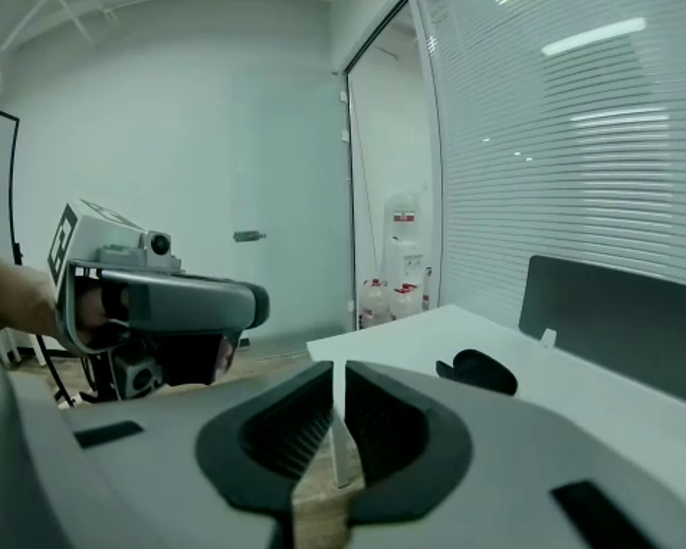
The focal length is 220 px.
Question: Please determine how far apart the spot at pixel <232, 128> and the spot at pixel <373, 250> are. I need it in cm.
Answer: 137.4 cm.

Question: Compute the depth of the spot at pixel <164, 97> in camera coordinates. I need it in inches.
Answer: 34.0 in.

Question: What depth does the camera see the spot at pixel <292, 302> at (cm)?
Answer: 142.6 cm.

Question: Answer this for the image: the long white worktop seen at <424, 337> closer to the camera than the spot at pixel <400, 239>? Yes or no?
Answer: Yes.

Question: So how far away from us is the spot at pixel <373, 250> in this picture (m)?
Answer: 1.803 m.

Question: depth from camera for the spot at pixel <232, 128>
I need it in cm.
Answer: 107.0 cm.

